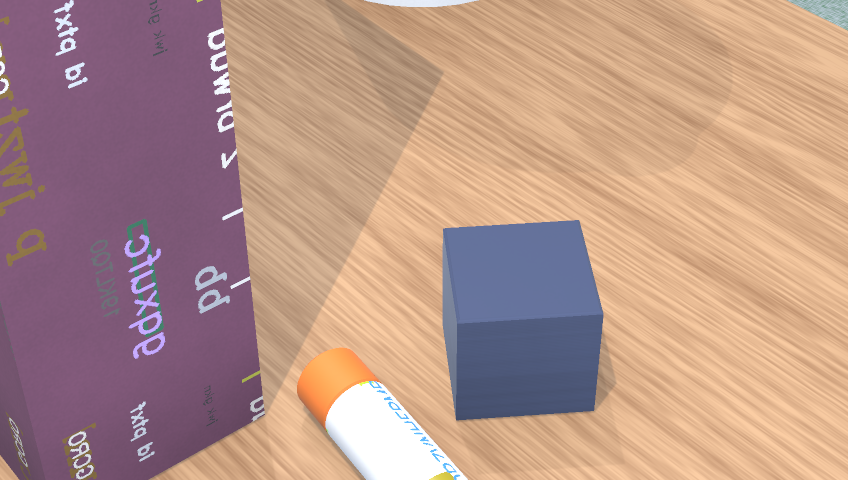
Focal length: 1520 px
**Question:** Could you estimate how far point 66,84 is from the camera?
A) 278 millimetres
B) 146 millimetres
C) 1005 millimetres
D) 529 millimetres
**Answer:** A) 278 millimetres

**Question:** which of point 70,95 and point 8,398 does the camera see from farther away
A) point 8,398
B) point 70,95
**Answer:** A) point 8,398

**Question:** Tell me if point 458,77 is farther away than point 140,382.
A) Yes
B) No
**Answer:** A) Yes

